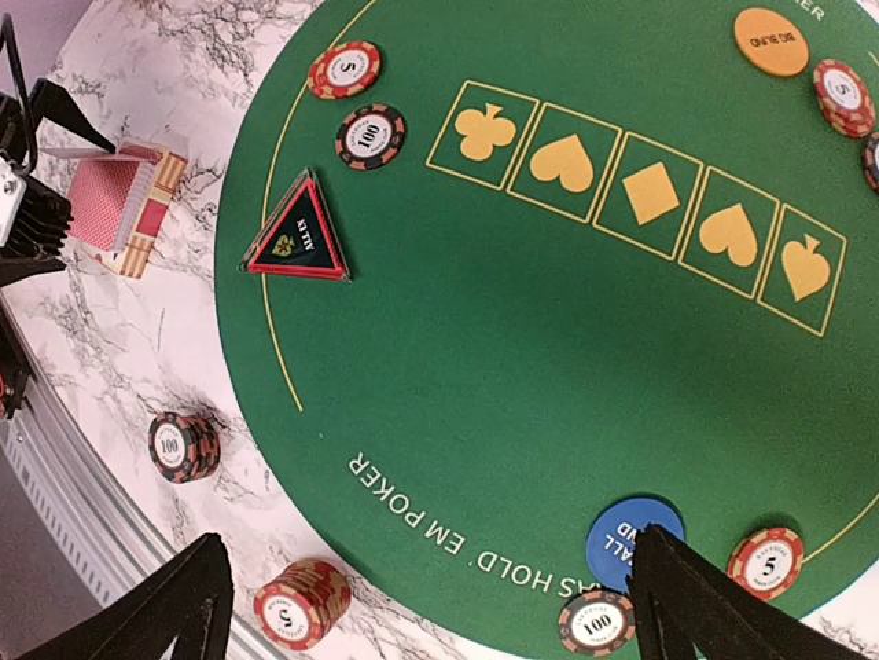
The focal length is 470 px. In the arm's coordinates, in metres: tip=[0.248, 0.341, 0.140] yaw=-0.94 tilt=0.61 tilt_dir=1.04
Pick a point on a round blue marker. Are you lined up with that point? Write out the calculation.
Round blue marker: pixel (611, 535)
Where the gripper would land, going straight down: (501, 461)
Offset right in the picture ≈ 0.053 m
Offset up in the picture ≈ -0.038 m
Picture right, in the arm's axes = (cos(yaw), sin(yaw)) = (cos(-0.94), sin(-0.94)) = (0.590, -0.808)
Picture up, in the arm's axes = (-sin(yaw), cos(yaw)) = (0.808, 0.590)
Move = offset right × picture right + offset up × picture up = 0.053 × (0.590, -0.808) + (-0.038) × (0.808, 0.590) = (0.001, -0.065) m
New position = tip + move = (0.248, 0.341) + (0.001, -0.065) = (0.249, 0.276) m
Length of the move = √(0.001² + (-0.065)²) = 0.065 m
Lined up (within 0.02 m)? 0.065 ≥ 0.02, so no
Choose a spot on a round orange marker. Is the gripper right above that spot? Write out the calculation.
Round orange marker: pixel (771, 40)
Where the gripper would land, going straight down: (501, 461)
Offset right in the picture ≈ 0.172 m
Offset up in the picture ≈ 0.222 m
Picture right, in the arm's axes = (cos(yaw), sin(yaw)) = (cos(-0.94), sin(-0.94)) = (0.590, -0.808)
Picture up, in the arm's axes = (-sin(yaw), cos(yaw)) = (0.808, 0.590)
Move = offset right × picture right + offset up × picture up = 0.172 × (0.590, -0.808) + 0.222 × (0.808, 0.590) = (0.281, -0.008) m
New position = tip + move = (0.248, 0.341) + (0.281, -0.008) = (0.529, 0.333) m
Length of the move = √(0.281² + (-0.008)²) = 0.281 m
Lined up (within 0.02 m)? 0.281 ≥ 0.02, so no
